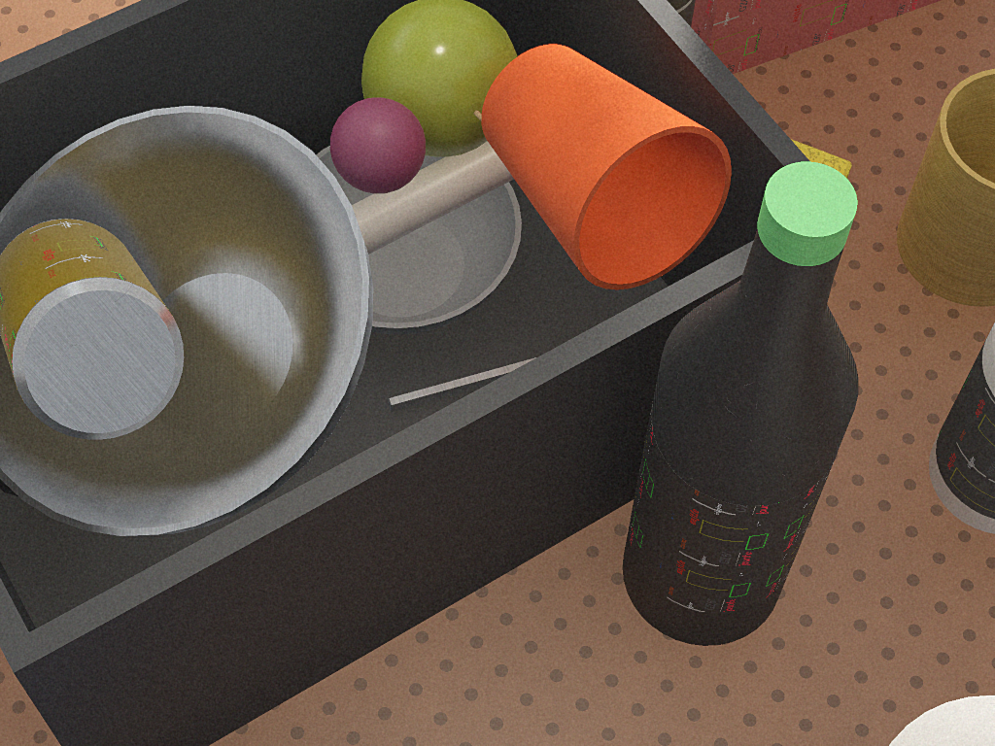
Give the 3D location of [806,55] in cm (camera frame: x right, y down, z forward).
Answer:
(17.5, -18.0, 98.0)

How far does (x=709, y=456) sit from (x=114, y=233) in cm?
31.1

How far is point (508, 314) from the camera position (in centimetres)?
88.7

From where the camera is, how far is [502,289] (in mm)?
895

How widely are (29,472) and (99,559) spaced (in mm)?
86

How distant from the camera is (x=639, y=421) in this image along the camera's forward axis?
763 millimetres

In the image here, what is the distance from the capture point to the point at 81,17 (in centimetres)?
98.7

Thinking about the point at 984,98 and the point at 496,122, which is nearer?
the point at 496,122

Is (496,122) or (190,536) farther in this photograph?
(190,536)

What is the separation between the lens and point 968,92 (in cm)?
85.6

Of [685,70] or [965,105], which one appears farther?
[965,105]

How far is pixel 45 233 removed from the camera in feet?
2.441

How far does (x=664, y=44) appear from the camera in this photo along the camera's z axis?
2.535 ft

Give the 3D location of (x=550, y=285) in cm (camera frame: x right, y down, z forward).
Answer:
(2.8, -4.6, 89.7)

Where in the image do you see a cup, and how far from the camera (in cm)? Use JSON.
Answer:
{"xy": [581, 141], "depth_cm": 71.4}

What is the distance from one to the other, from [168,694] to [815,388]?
29.0 centimetres

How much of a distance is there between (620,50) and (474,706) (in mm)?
313

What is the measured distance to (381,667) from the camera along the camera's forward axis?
2.604 feet
